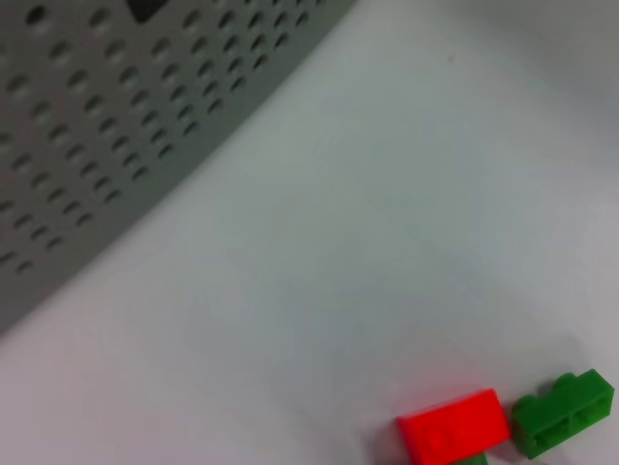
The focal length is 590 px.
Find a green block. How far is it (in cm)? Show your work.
Location: (561, 416)
Opposite edges: (512, 437), (607, 382)
Apparent span = sqrt((607 - 512)^2 + (437 - 382)^2) = 110 px
True span: about 3.4 cm
Depth = focal length * true span / apparent span = 590 * 3.4 / 110 = 18.2 cm
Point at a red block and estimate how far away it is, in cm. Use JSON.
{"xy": [452, 425], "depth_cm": 17.8}
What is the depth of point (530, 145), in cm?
21.9
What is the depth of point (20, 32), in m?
0.104
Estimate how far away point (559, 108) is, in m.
0.223
